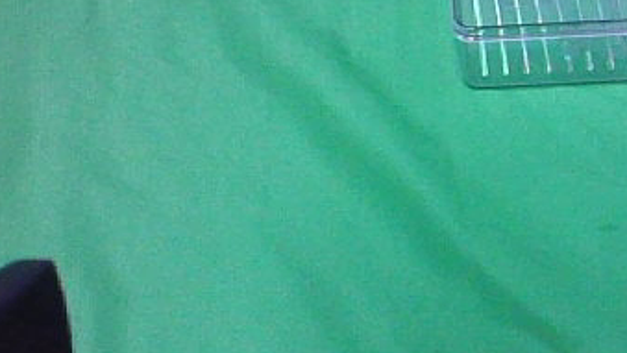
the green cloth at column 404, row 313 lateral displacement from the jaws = 1.0 centimetres left
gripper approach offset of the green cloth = 22.2 centimetres
